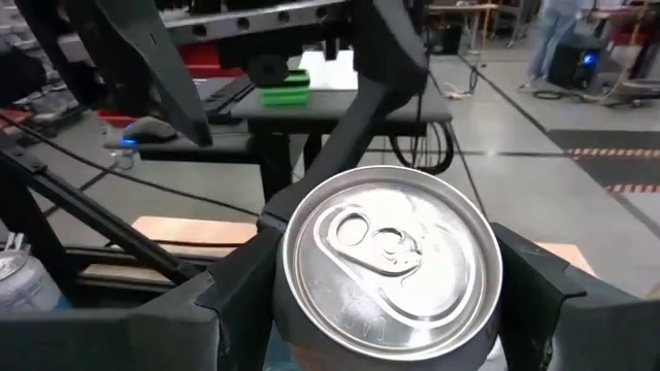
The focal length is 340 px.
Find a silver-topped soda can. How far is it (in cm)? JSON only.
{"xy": [388, 277], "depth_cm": 8.6}
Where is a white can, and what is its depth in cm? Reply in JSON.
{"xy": [31, 294], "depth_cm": 35.1}
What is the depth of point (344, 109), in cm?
67.0
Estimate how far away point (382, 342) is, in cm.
7.9
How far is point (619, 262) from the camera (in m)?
1.627
